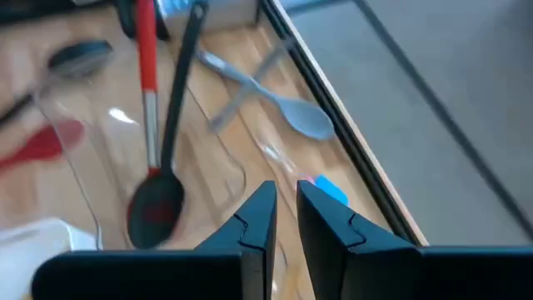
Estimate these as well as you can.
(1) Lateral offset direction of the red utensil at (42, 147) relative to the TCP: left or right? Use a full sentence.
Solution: The side of the gripper that the red utensil at (42, 147) is on is the left.
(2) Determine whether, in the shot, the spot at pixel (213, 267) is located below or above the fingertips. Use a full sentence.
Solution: In the shot, the spot at pixel (213, 267) is below the fingertips.
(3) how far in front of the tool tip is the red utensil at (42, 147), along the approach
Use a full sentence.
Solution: Along the tool axis, the red utensil at (42, 147) sits beyond the tool tip by 27.0 cm.
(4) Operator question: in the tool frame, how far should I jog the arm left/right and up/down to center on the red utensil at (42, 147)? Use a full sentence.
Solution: It's 33.6 cm to the left and 8.0 cm down in the gripper's frame.
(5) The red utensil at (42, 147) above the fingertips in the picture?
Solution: Yes.
